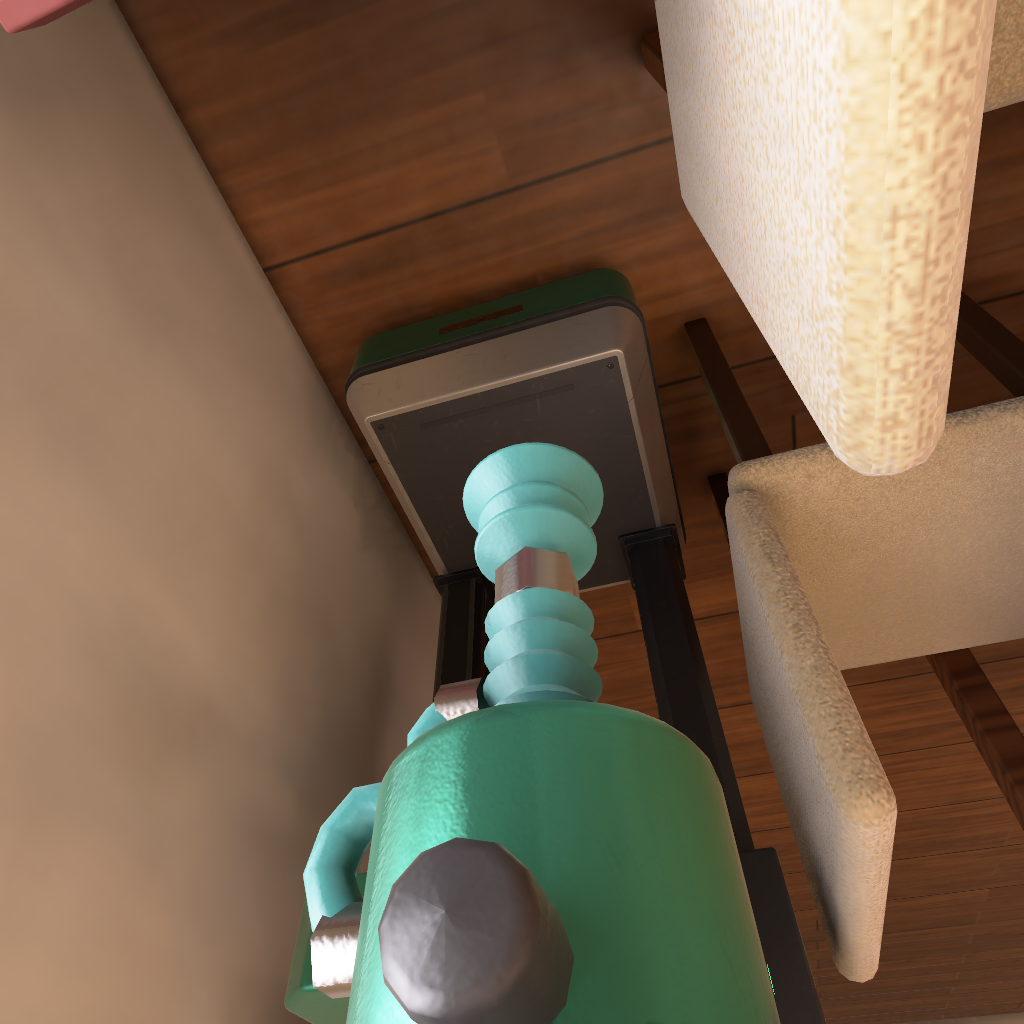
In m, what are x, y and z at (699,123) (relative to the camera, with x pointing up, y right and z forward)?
(0.260, 0.125, 0.469)

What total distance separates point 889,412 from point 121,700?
2.262ft

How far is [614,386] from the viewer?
1.04m

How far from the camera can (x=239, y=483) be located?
956 mm

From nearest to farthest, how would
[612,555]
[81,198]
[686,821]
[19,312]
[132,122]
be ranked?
[686,821] < [19,312] < [81,198] < [132,122] < [612,555]

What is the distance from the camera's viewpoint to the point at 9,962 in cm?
51.5

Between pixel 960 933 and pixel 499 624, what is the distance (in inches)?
167.84

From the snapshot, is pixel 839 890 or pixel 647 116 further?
pixel 647 116

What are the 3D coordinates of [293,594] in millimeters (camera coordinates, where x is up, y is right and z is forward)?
(-121, -320, 1027)

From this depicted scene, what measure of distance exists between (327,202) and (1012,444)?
39.74 inches

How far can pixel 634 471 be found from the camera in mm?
1142

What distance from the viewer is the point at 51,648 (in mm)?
610

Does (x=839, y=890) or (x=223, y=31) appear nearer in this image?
(x=839, y=890)

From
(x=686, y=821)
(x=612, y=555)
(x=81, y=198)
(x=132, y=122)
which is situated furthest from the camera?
(x=612, y=555)

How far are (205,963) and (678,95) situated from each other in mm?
890

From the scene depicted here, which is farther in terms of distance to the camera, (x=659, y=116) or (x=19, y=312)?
(x=659, y=116)

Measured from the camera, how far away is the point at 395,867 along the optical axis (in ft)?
0.21

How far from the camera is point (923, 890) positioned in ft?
9.60

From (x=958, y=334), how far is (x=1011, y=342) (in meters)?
0.09

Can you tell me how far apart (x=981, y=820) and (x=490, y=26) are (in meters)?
2.91

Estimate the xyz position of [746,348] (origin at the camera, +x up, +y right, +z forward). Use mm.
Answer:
(298, 427, 1276)

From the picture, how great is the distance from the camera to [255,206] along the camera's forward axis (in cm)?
110.5

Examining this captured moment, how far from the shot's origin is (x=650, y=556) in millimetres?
1191
